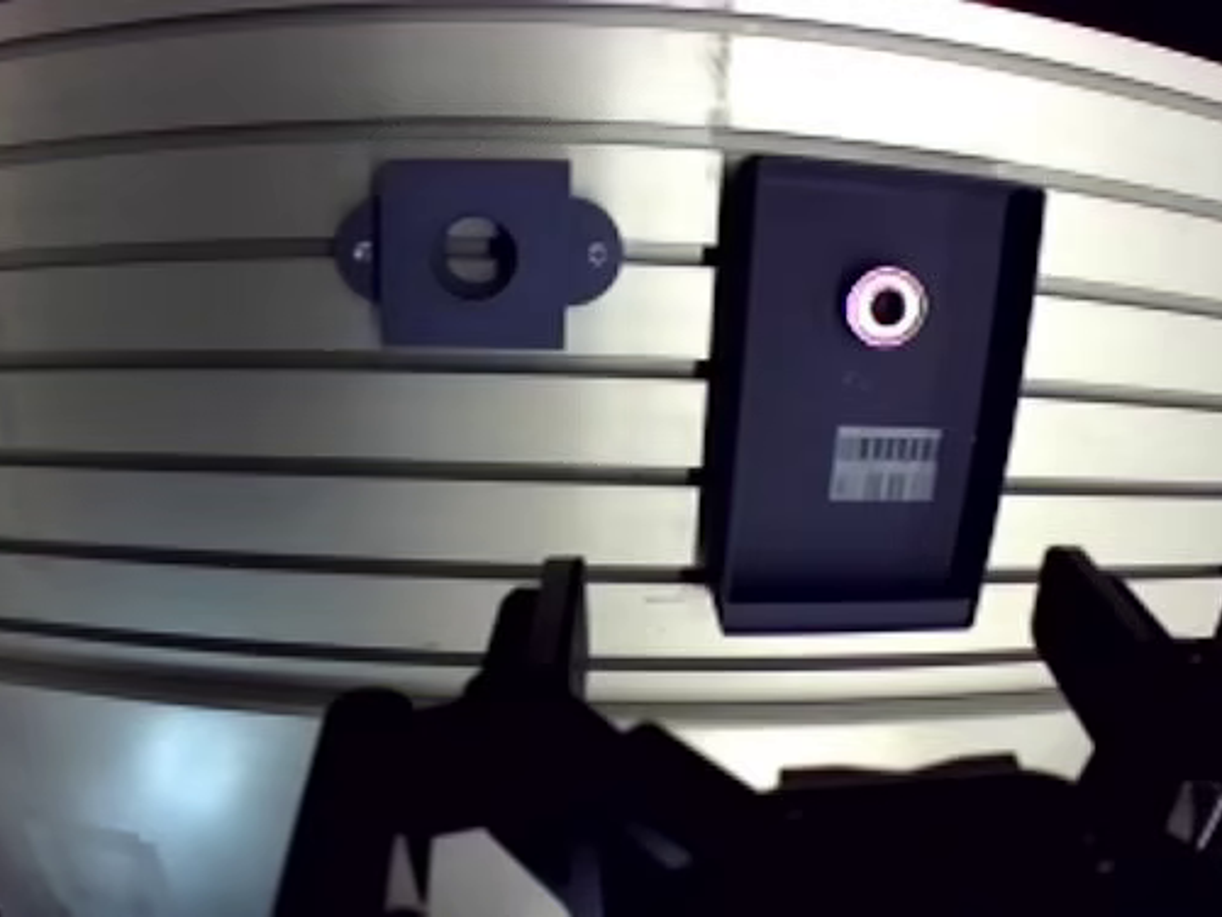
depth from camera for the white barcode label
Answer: About 42.1 centimetres
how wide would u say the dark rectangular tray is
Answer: About 13.8 centimetres
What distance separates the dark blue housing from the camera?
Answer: About 37.3 centimetres
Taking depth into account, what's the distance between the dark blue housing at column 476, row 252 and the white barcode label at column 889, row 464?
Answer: About 20.6 centimetres
